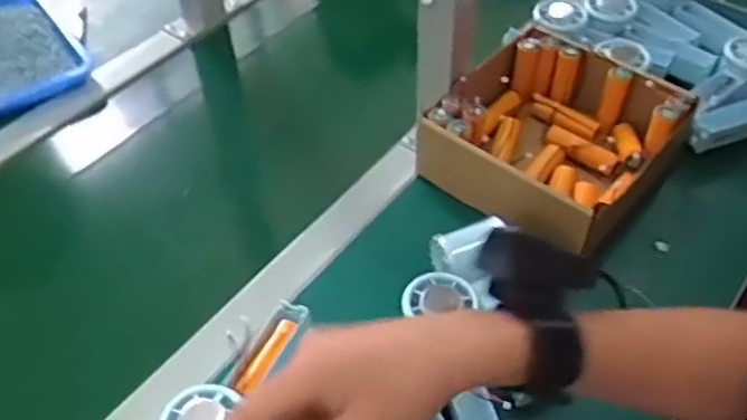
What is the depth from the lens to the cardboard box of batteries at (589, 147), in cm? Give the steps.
Edges: (450, 87), (657, 179)
Actual size across the view: about 21.5 cm
Size in pixels = sqrt((657 - 450)^2 + (179 - 87)^2) = 227 px
Focal length: about 730 px
Distance = focal length * actual size / size in pixels = 730 * 21.5 / 227 = 69.1 cm
